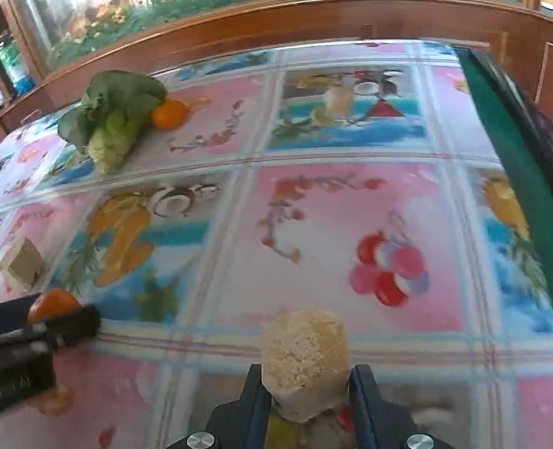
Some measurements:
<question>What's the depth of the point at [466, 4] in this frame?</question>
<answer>approximately 79.0 centimetres</answer>
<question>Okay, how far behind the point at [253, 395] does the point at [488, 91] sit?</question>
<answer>approximately 19.2 centimetres</answer>
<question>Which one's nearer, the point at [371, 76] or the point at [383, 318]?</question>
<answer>the point at [383, 318]</answer>
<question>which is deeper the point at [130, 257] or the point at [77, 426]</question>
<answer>the point at [130, 257]</answer>
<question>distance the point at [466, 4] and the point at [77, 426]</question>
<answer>approximately 119.8 centimetres</answer>
